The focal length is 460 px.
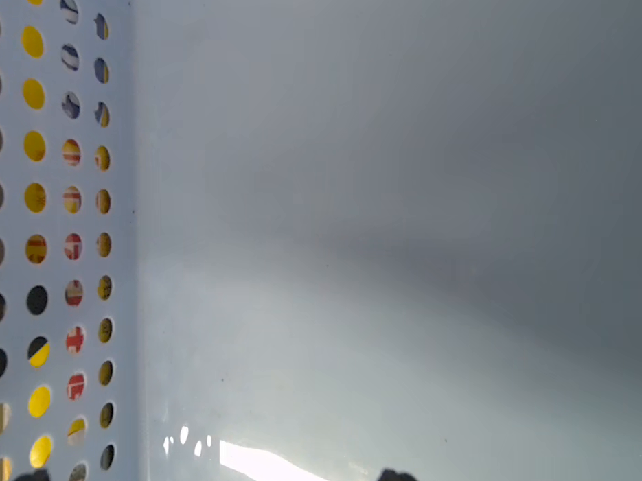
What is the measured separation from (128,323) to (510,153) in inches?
5.30

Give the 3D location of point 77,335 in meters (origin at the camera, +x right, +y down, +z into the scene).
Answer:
(-0.078, 0.029, 0.135)

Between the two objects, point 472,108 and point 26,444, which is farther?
point 472,108

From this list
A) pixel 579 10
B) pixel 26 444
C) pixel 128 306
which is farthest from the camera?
pixel 128 306

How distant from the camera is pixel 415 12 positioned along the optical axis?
0.150 metres

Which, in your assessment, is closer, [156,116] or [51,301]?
[51,301]

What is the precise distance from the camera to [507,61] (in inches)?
5.75

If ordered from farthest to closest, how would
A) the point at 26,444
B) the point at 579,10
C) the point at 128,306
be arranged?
the point at 128,306, the point at 579,10, the point at 26,444

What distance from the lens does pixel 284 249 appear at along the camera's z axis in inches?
6.32

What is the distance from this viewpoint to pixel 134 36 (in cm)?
16.7

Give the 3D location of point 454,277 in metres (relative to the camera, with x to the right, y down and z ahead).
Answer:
(0.037, 0.010, 0.151)

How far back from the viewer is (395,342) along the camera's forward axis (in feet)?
0.507

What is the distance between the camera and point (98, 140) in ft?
0.481

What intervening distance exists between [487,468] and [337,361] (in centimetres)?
5.0

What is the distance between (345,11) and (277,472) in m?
0.146

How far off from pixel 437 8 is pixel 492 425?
0.115 meters

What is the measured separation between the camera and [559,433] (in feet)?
0.483

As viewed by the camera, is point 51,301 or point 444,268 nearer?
point 51,301

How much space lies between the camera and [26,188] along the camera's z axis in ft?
0.376

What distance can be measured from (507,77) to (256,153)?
0.247 feet

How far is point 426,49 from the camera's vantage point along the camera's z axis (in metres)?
0.150

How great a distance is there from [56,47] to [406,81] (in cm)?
10.7

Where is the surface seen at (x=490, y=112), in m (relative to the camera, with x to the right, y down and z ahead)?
(0.045, -0.034, 0.147)
